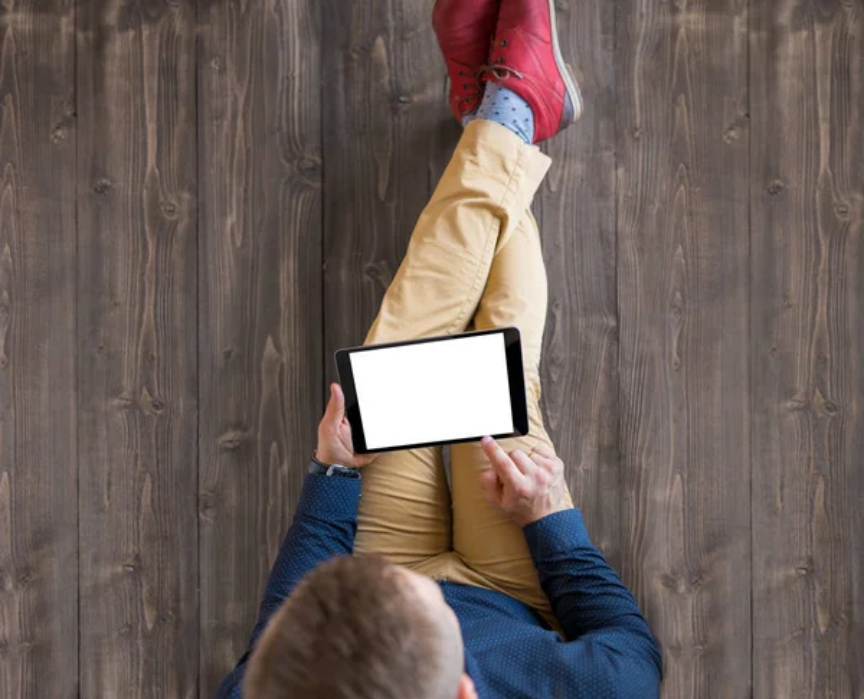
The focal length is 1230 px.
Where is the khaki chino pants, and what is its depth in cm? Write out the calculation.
Location: (462, 297)
Opposite edges: (441, 578), (488, 124)
Size in the image = √((488 - 441)² + (578 - 124)²) = 456 px
True size ≈ 55.6 cm
Depth = focal length × true size / size in the image = 1230 × 55.6 / 456 = 150.0 cm
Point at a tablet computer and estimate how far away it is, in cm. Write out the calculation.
Location: (434, 391)
Opposite edges: (346, 399), (524, 379)
Size in the image = √((524 - 346)² + (399 - 379)²) = 179 px
True size ≈ 20.8 cm
Depth = focal length × true size / size in the image = 1230 × 20.8 / 179 = 142.9 cm
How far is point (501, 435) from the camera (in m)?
1.433
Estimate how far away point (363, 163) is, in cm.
164.6
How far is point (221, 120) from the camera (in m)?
1.652
